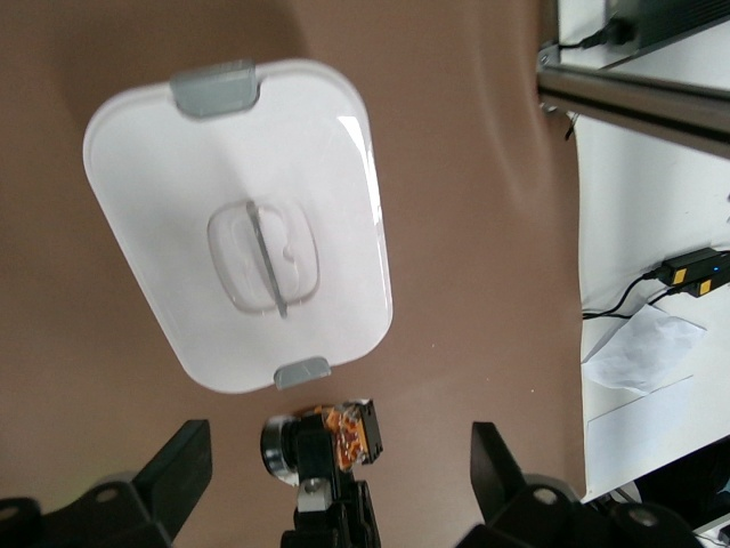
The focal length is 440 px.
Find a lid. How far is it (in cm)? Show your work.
Pixel: (172, 204)
Opposite edges: (123, 253), (381, 202)
Size in the image = √((381 - 123)² + (253 - 202)²) = 263 px
Actual size ≈ 24.0 cm
Distance from the camera = focal length · actual size / size in the image = 440 · 24.0 / 263 = 40.2 cm
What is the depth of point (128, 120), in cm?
33.7
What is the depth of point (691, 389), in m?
1.091
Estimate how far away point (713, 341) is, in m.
1.005
